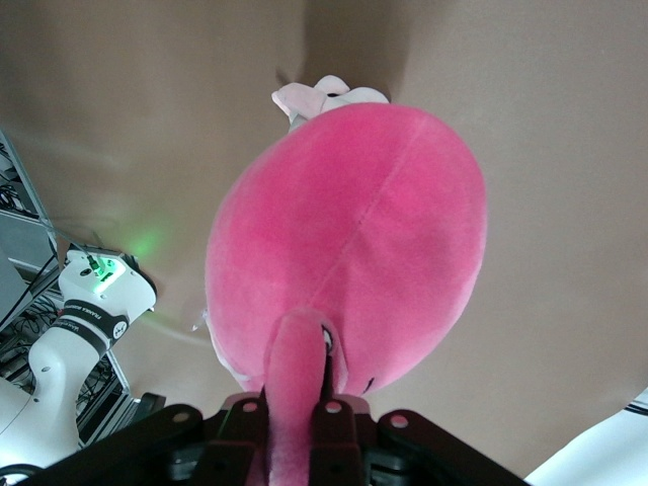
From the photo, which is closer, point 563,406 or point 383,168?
point 383,168

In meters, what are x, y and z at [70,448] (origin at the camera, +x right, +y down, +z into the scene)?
(-0.436, 0.341, 0.661)

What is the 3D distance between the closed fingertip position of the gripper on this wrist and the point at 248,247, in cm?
6.6

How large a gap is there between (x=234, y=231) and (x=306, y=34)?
0.352 meters

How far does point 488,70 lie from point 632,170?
0.651ft

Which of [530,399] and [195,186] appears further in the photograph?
[530,399]

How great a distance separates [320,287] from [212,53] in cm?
43.3

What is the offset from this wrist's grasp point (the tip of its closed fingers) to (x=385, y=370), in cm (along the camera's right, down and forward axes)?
(3.6, -0.8, 0.9)

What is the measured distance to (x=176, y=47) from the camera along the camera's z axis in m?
0.489

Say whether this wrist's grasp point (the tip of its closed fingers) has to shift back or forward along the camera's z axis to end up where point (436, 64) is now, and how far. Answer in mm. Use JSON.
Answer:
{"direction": "forward", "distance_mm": 256}

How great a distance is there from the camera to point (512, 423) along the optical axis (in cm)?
81.5

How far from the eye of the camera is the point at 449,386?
0.791 metres

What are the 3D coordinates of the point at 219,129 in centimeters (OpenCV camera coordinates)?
(-15.1, -16.6, 54.8)

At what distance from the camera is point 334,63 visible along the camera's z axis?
1.468 feet

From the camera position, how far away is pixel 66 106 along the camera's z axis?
1.960ft

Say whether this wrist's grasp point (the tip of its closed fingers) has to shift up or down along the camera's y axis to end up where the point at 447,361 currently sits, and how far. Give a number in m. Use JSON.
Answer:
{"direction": "down", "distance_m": 0.154}

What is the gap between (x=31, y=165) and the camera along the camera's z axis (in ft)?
2.332

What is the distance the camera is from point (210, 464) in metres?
0.087

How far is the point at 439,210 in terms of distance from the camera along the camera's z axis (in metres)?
0.176

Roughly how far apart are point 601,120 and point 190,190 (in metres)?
0.560

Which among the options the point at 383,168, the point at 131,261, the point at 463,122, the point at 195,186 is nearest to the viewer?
the point at 383,168

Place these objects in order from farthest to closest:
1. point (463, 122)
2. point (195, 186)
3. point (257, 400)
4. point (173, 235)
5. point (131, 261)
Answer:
point (131, 261) > point (173, 235) > point (195, 186) > point (463, 122) > point (257, 400)

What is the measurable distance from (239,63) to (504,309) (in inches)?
20.46

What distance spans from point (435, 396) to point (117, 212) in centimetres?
73.7

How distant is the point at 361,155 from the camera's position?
7.00 inches

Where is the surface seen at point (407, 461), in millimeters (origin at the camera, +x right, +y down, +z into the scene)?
(21, 57, 103)

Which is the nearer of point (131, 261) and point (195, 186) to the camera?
point (195, 186)
